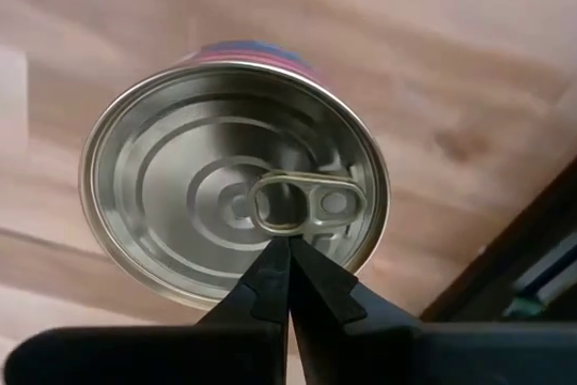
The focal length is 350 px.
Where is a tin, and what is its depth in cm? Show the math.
Position in the image: (234, 117)
Edges: (84, 207), (371, 136)
Size in the image = sqrt((371 - 84)**2 + (207 - 136)**2) = 296 px
Physical size ~ 9.4 cm
Depth = focal length * physical size / size in the image = 350 * 9.4 / 296 = 11.1 cm
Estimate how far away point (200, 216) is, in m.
0.120
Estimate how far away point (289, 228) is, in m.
0.115
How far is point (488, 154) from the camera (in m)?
0.131
